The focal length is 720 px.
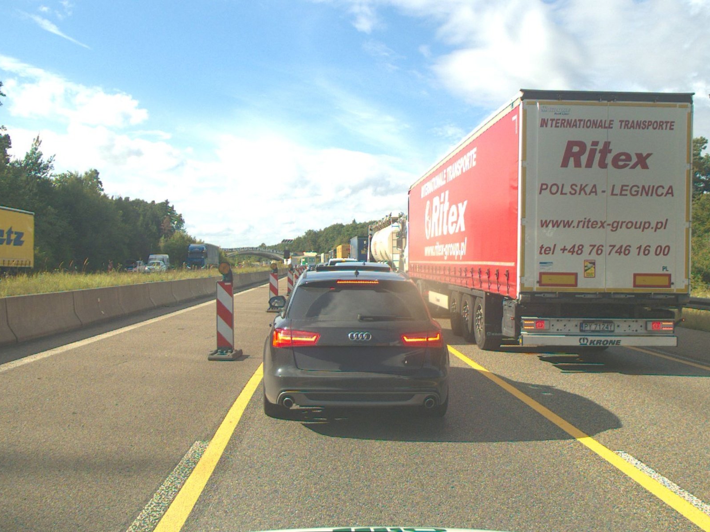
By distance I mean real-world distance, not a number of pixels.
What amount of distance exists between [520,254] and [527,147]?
148 centimetres

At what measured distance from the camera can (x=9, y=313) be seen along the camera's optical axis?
44.1 feet

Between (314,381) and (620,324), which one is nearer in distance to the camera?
(314,381)

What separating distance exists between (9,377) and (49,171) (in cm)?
7426

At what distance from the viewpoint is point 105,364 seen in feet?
35.3

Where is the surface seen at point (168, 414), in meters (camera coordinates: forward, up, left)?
(7.31, -1.44, 1.90)

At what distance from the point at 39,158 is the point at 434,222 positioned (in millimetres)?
68289

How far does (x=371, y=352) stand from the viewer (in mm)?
6407

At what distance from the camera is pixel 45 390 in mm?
8547

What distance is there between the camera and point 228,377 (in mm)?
9696

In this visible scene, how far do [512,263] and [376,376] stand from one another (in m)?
5.19

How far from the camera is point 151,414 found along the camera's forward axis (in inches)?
283

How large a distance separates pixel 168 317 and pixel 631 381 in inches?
536

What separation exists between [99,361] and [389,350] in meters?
6.20

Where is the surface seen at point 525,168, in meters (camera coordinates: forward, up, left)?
(10.31, 1.34, -2.46)

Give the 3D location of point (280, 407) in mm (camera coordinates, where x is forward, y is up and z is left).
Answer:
(6722, -1267, 699)

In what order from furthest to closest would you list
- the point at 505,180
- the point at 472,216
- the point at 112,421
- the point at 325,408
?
the point at 472,216 → the point at 505,180 → the point at 325,408 → the point at 112,421

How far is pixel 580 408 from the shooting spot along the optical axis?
7.77m

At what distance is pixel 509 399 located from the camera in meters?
8.29

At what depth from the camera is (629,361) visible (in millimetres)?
10998

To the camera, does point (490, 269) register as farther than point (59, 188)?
No

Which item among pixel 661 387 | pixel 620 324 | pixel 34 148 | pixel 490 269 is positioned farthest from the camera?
pixel 34 148

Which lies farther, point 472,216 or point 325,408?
point 472,216
